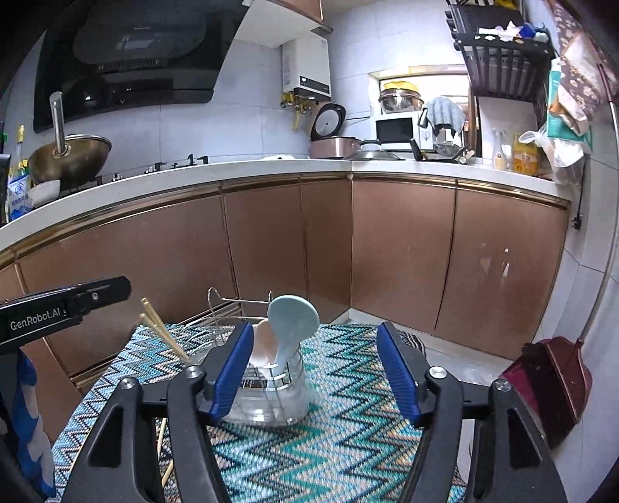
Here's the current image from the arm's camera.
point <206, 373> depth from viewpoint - 7.5 centimeters
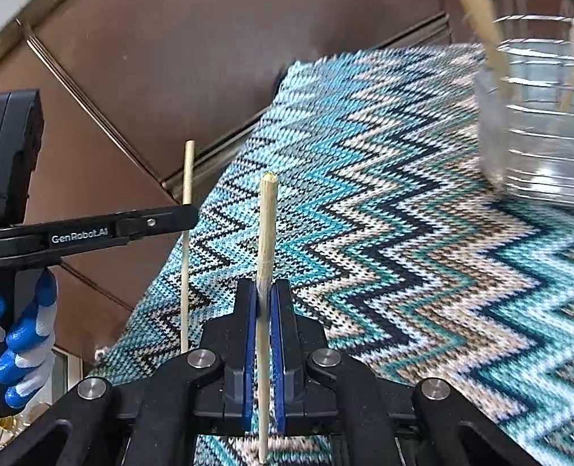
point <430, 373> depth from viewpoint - 19.7 centimeters
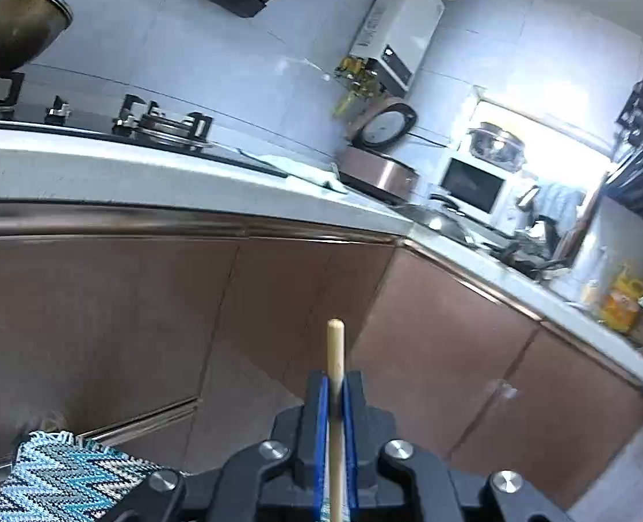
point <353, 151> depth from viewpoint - 136.9 centimeters
